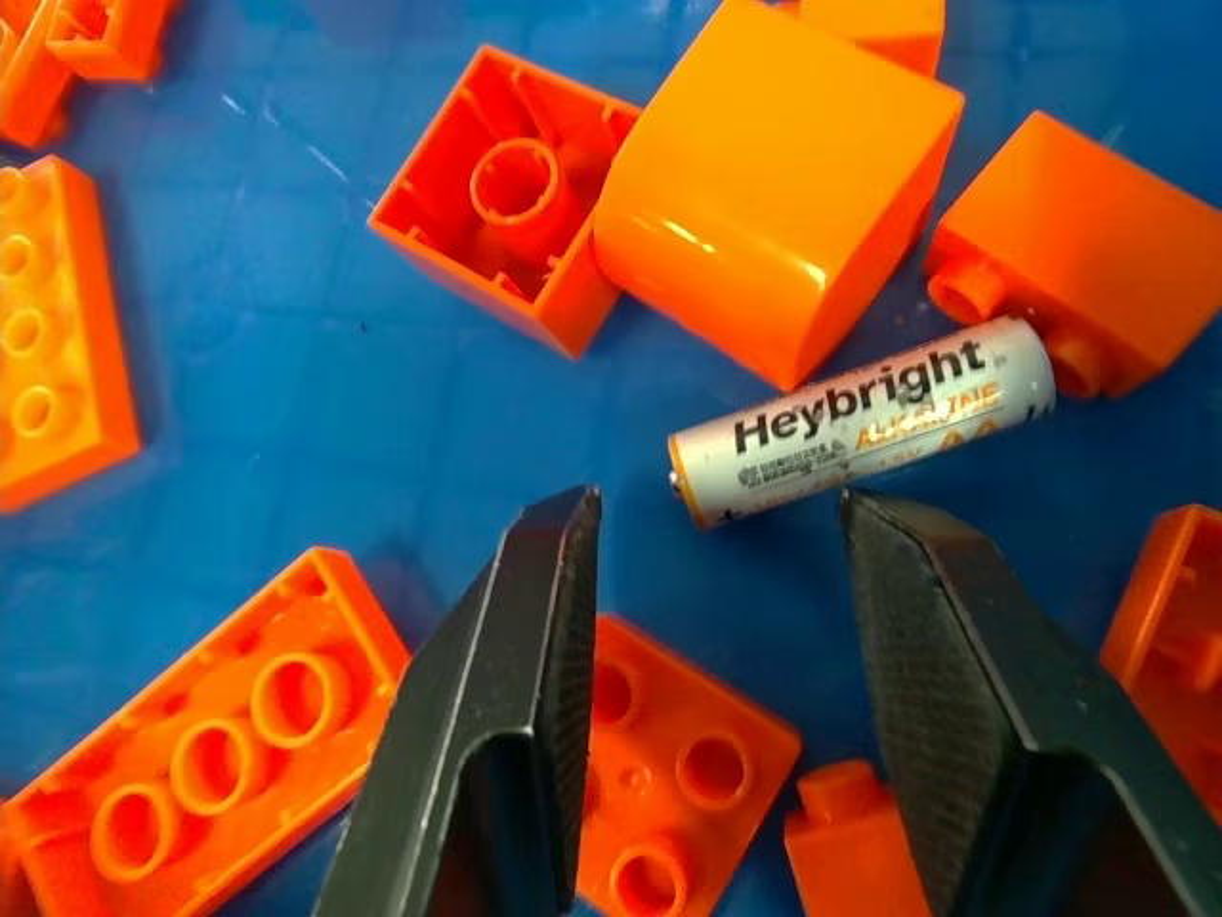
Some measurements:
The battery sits 9.9 cm from the camera.
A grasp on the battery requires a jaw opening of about 1.4 cm.
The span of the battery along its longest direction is 5.1 cm.
